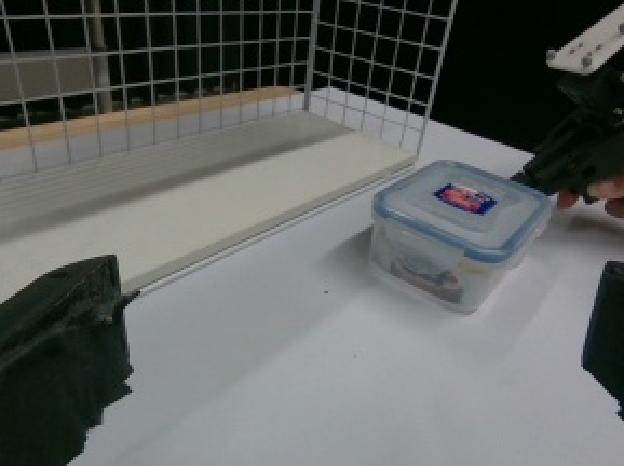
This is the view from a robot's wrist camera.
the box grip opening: 0.094 m.
